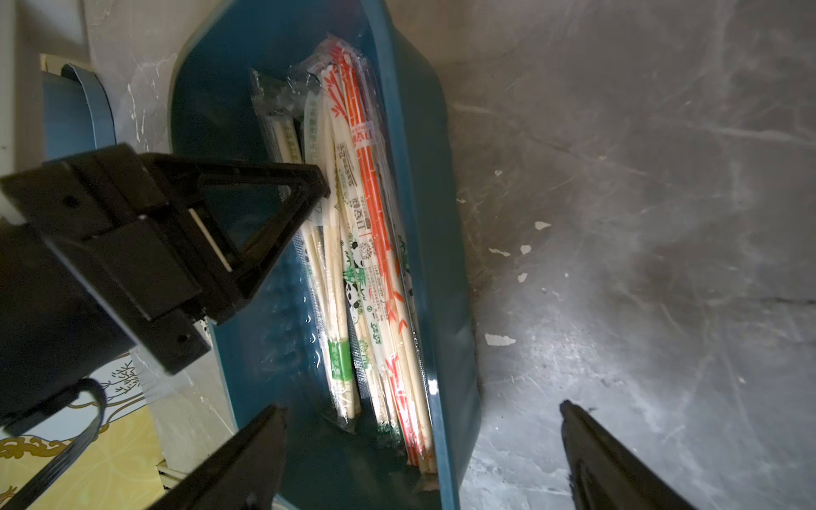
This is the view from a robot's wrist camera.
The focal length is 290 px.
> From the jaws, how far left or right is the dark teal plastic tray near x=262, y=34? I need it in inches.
3.0 left
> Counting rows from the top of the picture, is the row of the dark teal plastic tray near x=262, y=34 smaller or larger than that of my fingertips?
smaller
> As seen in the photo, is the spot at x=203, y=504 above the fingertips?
no
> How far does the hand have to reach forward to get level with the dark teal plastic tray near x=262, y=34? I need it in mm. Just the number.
111
